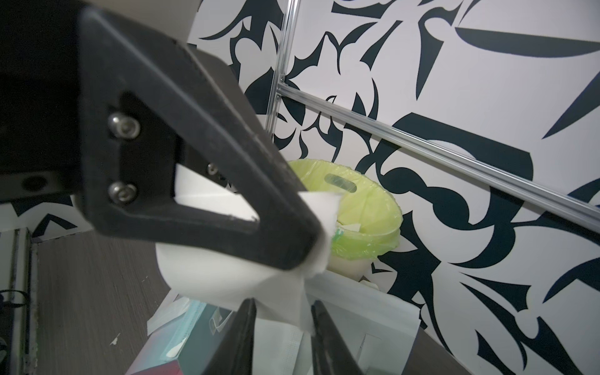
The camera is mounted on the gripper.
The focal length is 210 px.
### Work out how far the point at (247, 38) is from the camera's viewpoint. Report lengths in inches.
25.9

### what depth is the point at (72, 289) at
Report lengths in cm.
45.1

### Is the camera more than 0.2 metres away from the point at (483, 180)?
yes

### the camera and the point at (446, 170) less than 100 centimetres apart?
yes

